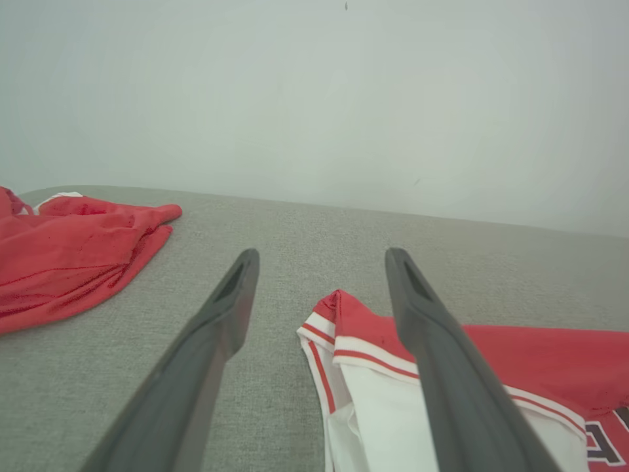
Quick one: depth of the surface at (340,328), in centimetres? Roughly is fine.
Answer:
20 cm.
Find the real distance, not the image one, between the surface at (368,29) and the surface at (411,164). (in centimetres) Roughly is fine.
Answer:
22 cm.
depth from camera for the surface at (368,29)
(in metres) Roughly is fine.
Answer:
0.47 m.
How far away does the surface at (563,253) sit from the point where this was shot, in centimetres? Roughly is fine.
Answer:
39 cm.
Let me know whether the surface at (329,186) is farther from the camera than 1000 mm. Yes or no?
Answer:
No.
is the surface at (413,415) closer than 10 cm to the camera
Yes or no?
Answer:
No.
